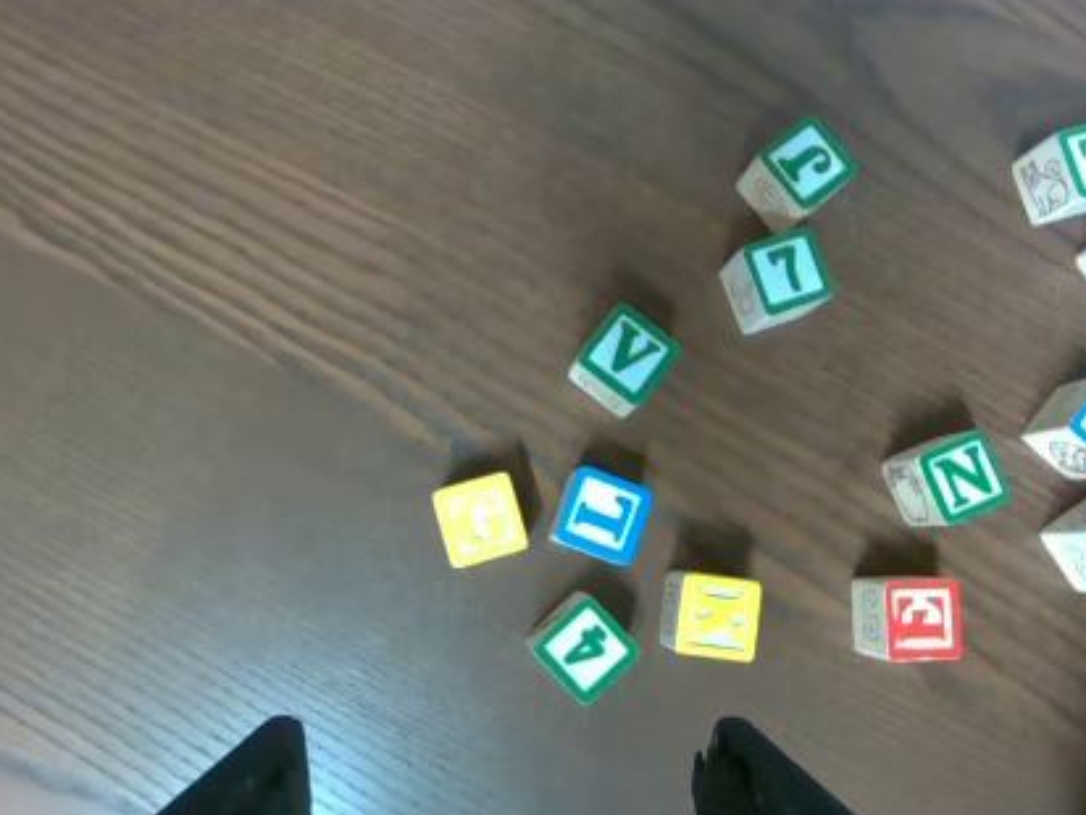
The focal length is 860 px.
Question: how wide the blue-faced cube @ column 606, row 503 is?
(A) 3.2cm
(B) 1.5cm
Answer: A

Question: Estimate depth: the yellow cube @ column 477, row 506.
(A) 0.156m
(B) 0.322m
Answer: B

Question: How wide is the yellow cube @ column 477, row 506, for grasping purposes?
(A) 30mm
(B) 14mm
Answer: A

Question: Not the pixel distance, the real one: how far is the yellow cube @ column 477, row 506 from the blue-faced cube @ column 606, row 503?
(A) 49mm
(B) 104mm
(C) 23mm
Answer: A

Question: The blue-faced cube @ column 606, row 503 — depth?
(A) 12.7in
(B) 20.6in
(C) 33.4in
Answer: A

